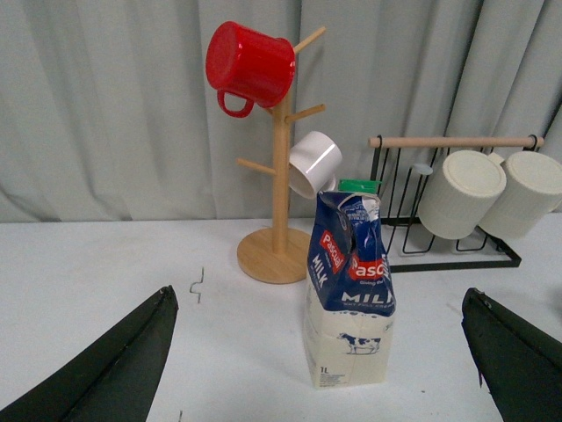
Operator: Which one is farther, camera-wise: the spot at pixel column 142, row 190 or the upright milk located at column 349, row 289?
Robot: the spot at pixel column 142, row 190
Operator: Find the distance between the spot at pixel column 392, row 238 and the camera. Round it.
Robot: 22 inches
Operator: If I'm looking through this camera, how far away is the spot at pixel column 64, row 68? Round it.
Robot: 18 inches
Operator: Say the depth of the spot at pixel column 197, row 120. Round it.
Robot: 20 inches
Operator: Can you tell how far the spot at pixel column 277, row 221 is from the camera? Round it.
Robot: 19 inches
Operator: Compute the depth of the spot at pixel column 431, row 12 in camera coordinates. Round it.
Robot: 17 inches
